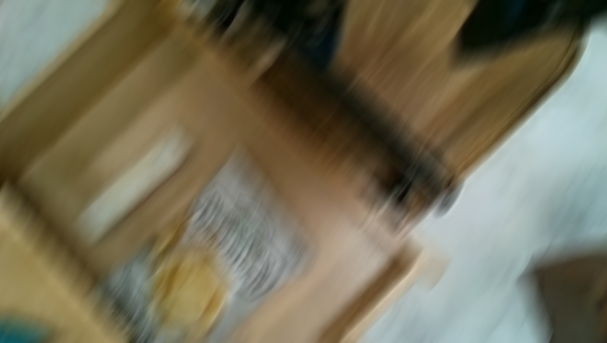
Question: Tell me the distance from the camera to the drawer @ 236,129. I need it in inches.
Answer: 17.7

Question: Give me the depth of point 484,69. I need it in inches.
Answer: 17.7

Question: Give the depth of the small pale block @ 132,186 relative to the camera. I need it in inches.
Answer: 16.4

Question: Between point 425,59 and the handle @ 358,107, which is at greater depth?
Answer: point 425,59

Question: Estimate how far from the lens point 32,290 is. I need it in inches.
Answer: 13.3

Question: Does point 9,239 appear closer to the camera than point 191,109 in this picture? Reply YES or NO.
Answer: YES.

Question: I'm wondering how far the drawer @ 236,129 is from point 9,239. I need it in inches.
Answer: 8.4

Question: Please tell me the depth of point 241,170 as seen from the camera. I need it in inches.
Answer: 16.9

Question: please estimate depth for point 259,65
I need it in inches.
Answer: 18.3

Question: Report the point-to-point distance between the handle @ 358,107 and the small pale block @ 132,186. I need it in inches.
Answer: 8.8

